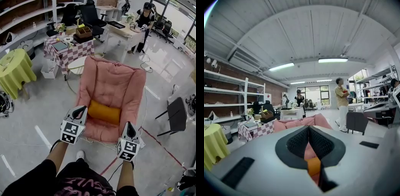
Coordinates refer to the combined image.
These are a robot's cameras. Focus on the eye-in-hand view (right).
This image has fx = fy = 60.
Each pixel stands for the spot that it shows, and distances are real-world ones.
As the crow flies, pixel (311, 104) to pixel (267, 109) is 3.7 meters.
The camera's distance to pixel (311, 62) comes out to 2.2 meters.
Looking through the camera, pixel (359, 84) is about 4.3 meters away.
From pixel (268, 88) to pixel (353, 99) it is 7.6 meters.
